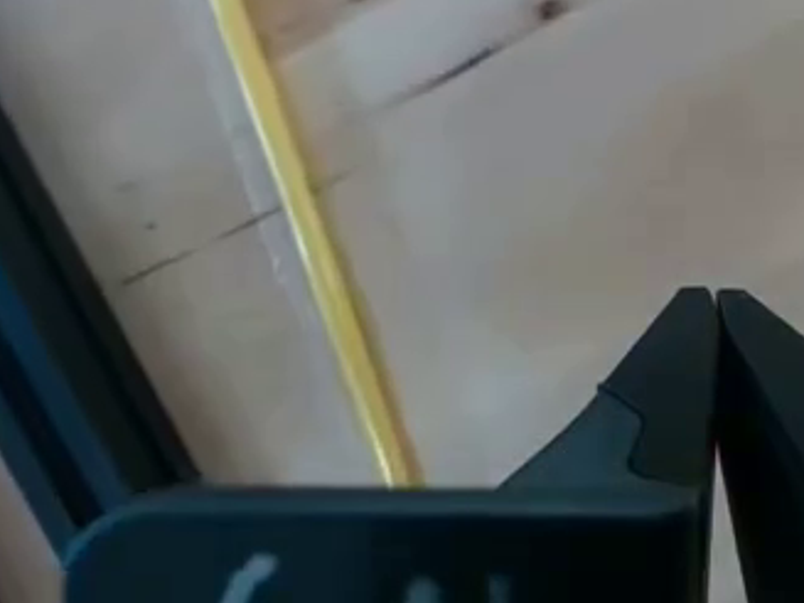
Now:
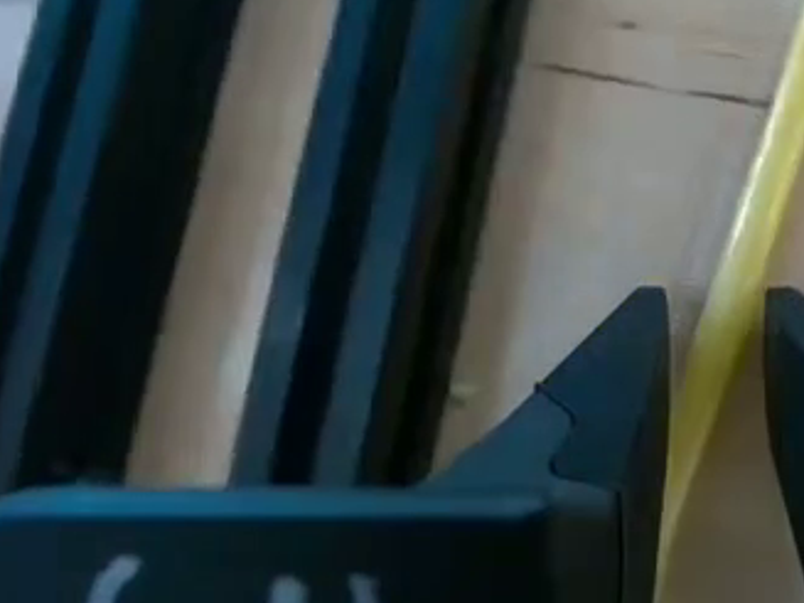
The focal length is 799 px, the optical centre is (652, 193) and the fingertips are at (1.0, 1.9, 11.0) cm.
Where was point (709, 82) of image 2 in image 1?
[227, 224]
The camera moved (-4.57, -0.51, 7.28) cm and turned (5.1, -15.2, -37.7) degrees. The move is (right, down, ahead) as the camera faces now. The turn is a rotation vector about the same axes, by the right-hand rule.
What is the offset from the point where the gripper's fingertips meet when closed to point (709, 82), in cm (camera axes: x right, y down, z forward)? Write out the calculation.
In image 1: (227, 224)
Lens distortion: small
Without the rotation = (227, 224) rotated by (-5.1, 15.2, 37.7) degrees = (499, 107)
Disparity in x = 499 - 709 = -210 px
Pixels from centre = 499 - 652 = -153 px
Depth = (focal length * move right - pixels from centre * move ahead) / disparity = (799 * (-4.57) - (-153) * 7.28) / (-210) = (-3651.43 - (-1113.84)) / (-210) = -2537.59 / (-210) = 12.1 cm
Right of the camera = (x - centre x) * depth / focal length = (709 - 652) * 12.1 / 799 = 0.9 cm
Down from the camera = (y - centre y) * depth / focal length = (82 - 193) * 12.1 / 799 = -1.7 cm
From the fingertips = (right, down, depth) - fingertips = (0.9, -1.7, 12.1) - (1.0, 1.9, 11.0) = (-0.1, -3.6, 1.1) cm
If I closed now, would that point be between the fingertips? no
